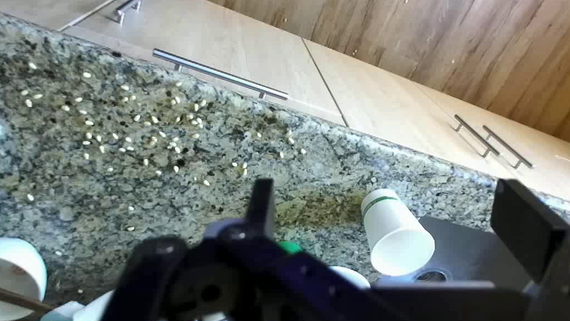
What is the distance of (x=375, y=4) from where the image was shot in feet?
4.446

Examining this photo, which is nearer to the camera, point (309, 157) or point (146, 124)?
point (146, 124)

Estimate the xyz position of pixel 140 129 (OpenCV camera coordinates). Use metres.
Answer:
(-0.189, -0.041, 0.543)

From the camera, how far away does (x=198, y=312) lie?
0.384ft

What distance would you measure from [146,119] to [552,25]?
156.6cm

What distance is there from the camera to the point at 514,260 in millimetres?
769

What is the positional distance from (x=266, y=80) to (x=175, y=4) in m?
0.426

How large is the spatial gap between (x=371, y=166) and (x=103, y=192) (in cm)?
38.8

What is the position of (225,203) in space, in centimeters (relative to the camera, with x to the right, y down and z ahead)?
(-8.8, 6.5, 61.9)

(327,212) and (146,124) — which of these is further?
(327,212)

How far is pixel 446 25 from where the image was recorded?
1.417 meters

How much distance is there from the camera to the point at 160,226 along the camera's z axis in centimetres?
62.6

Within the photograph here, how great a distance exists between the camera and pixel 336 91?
0.872 meters

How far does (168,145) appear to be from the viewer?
1.835 feet

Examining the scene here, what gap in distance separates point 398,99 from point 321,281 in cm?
103.1

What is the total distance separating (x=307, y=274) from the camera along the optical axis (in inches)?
3.58

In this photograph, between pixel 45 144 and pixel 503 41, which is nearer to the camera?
pixel 45 144
